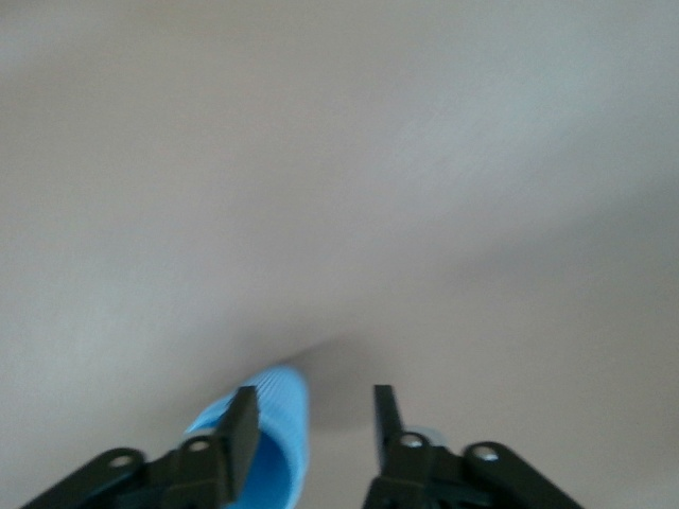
Query: How far sideways must you move the gripper to be aligned with the blue cup in inches? Digits only. Count right as positive.
Result: -1.3
Query: Advance the TCP 2 inches along its approach direction: would it remain short of the blue cup? Answer yes or no.
Result: Yes.
